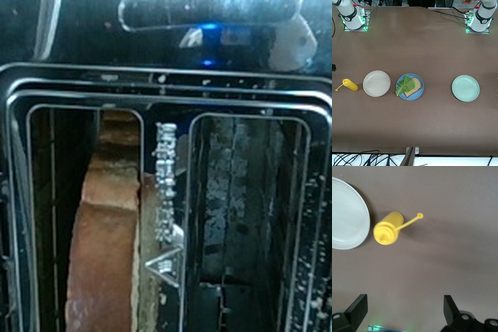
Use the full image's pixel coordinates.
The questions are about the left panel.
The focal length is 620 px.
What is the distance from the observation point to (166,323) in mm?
216

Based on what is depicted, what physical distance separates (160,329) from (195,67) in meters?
0.09

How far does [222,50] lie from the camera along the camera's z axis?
0.18 m

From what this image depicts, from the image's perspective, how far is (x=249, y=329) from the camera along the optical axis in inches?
9.72

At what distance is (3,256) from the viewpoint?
0.21 metres

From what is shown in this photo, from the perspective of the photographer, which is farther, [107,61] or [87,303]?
[107,61]

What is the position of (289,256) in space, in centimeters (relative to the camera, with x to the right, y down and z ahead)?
(4.2, 3.1, 20.8)

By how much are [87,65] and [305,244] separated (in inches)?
3.58

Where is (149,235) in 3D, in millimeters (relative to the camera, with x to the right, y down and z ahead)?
(-6, 23, 204)

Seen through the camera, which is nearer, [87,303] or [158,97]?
[87,303]

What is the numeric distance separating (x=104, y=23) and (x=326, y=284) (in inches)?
4.37

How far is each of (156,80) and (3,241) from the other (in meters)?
0.08

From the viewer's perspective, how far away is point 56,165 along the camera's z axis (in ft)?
0.69

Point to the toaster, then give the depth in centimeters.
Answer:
(168,227), 20.4 centimeters

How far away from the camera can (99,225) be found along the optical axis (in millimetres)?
179

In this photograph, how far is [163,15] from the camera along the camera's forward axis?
18.2 centimetres

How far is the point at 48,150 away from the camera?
0.676 feet
